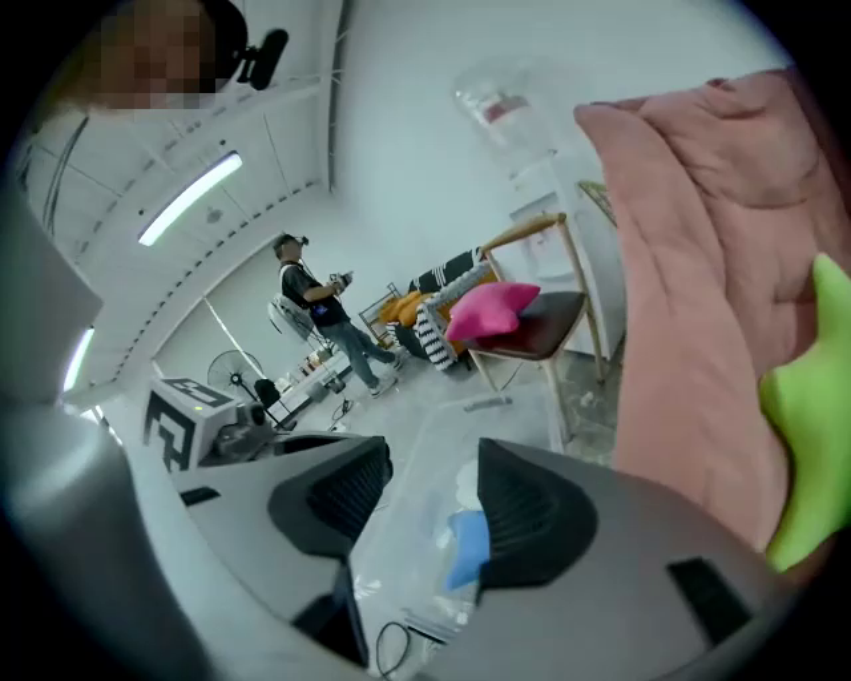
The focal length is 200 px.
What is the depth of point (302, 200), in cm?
248.0
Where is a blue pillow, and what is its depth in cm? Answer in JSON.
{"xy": [468, 526], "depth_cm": 33.6}
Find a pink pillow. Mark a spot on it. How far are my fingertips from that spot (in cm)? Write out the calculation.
Where the fingertips would meet: at (418, 436), depth ≈ 10.7 cm
Pink pillow: at (488, 309), depth ≈ 56.2 cm
Ahead = object depth - fingertip depth = 56.2 - 10.7 = 45.5 cm
Right of the fingertips ≈ 17.4 cm
Down from the fingertips ≈ -14.6 cm
Total distance = √(ahead² + right² + down²) = √(45.5² + 17.4² + (-14.6)²) = 50.9 cm
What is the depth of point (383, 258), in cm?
287.1
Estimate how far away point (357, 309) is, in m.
3.046
